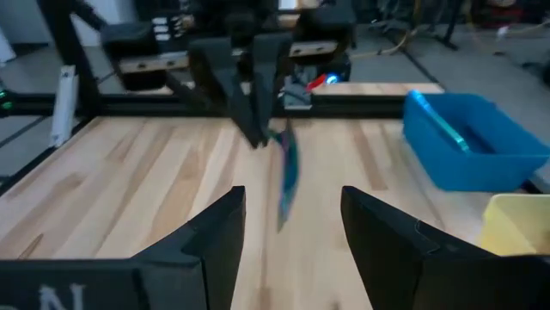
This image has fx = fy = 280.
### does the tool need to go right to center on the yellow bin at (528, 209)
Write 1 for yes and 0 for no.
1

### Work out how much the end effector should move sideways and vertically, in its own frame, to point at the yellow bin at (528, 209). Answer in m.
Shift 0.252 m right and 0.099 m down.

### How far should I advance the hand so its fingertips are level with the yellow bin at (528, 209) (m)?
0.150 m or so.

